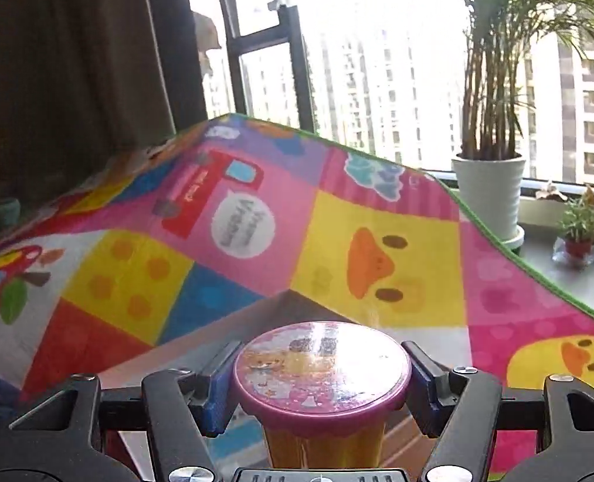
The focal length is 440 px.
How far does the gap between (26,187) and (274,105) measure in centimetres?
249.5

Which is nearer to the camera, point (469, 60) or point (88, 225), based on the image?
point (88, 225)

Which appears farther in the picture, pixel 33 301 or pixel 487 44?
pixel 487 44

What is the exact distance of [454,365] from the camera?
1.219 feet

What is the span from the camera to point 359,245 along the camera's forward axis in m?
0.54

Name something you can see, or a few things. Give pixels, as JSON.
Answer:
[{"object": "round tub", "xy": [321, 367]}]

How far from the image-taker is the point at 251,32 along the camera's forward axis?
9.552 ft

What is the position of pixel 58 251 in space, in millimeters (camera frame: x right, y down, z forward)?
(-244, 10, 401)

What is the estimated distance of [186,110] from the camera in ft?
3.42

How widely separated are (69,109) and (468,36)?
1.58 metres

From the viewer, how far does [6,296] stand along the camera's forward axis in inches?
13.70

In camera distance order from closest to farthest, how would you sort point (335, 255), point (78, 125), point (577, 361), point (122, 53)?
point (577, 361), point (335, 255), point (122, 53), point (78, 125)

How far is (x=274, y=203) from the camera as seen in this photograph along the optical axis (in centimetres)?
52.7

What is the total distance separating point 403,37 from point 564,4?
100.2cm

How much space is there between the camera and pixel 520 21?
1475 millimetres

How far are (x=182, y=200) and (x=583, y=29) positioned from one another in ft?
5.83

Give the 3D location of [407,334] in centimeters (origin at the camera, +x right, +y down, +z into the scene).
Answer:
(11.1, 9.5, 43.0)

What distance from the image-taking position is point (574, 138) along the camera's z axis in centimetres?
171.1
